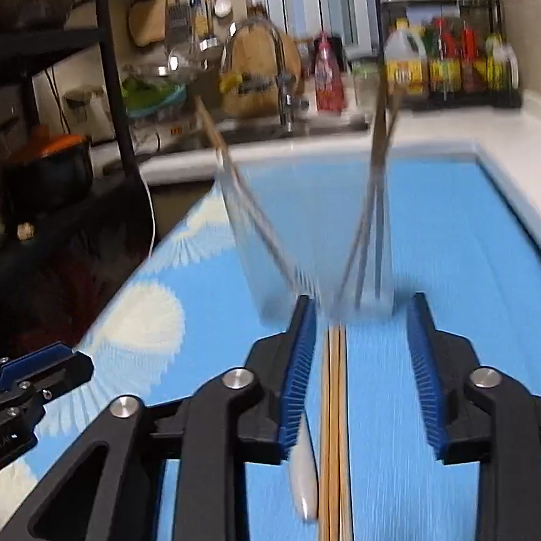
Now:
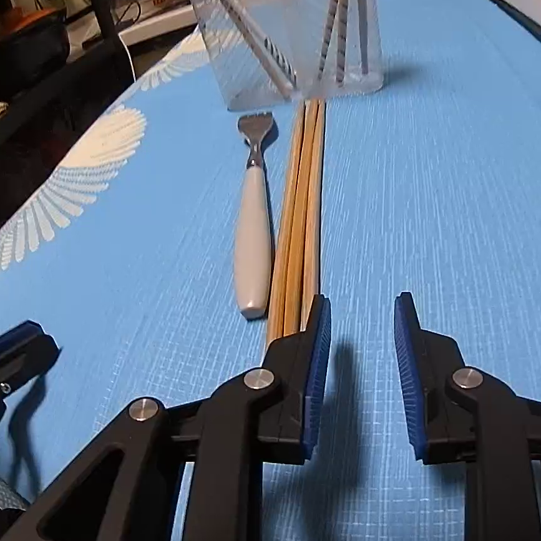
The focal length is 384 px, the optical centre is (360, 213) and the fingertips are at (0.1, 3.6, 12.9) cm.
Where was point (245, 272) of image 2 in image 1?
[299, 488]
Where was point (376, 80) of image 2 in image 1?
[387, 304]
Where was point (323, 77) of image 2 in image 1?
[343, 298]
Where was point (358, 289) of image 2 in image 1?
[377, 506]
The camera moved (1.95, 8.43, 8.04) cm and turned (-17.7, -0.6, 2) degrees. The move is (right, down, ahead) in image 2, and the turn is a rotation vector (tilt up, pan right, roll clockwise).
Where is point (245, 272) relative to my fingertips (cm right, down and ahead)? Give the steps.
Match in image 1: (299, 488)
Lens distortion: too large to triangulate
Estimated depth: about 16.1 cm
Right of the camera: about -5.0 cm
Down from the camera: about 2.6 cm
Offset = (right, down, depth) - fingertips = (-5.0, 2.6, 16.1) - (0.1, 3.6, 12.9) = (-5.1, -1.0, 3.2) cm
Would the fingertips close on that exact spot? no
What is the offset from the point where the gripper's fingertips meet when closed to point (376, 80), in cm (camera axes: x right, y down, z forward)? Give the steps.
Match in image 1: (387, 304)
Lens distortion: too large to triangulate
Estimated depth: about 29.8 cm
Right of the camera: about 1.3 cm
Down from the camera: about -10.8 cm
Offset = (right, down, depth) - fingertips = (1.3, -10.8, 29.8) - (0.1, 3.6, 12.9) = (1.2, -14.4, 16.9) cm
Would the fingertips close on that exact spot? no
